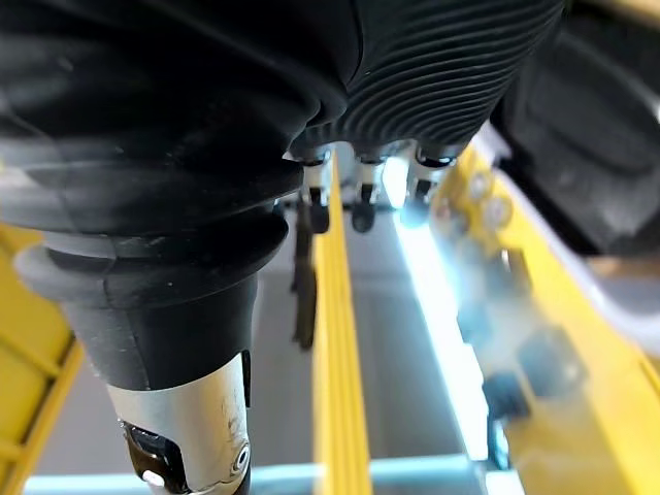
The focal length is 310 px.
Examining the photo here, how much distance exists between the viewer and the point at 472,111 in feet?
0.310

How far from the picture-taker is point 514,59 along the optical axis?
7.7 cm

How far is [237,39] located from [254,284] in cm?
5.0

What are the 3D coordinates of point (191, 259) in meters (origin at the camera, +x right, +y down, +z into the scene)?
(-0.024, 0.000, 0.058)

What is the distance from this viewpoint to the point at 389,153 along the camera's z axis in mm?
134

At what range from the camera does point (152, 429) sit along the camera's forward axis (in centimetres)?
7.8

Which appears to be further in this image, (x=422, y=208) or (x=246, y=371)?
(x=422, y=208)

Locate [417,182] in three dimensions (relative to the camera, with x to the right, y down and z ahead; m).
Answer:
(0.046, -0.038, 0.151)

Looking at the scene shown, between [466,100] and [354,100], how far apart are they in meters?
0.032

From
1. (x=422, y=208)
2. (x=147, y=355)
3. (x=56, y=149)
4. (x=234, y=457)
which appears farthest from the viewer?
(x=422, y=208)

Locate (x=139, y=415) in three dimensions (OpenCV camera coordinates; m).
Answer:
(-0.044, 0.038, 0.076)

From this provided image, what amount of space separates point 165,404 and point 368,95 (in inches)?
3.68

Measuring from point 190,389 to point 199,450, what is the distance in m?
0.021

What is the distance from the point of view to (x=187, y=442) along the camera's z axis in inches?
3.18

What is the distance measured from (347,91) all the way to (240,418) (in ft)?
0.305

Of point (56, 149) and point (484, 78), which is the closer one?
point (56, 149)

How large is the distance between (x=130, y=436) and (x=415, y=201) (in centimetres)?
15.2

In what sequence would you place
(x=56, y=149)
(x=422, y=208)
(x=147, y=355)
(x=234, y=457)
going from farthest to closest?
(x=422, y=208) → (x=234, y=457) → (x=147, y=355) → (x=56, y=149)

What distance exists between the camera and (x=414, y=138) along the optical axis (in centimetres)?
10.6

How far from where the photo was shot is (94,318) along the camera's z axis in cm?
6.0

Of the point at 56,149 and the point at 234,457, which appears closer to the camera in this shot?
the point at 56,149

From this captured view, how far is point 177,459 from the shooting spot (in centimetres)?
8.1

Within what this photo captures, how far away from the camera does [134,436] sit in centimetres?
7.9
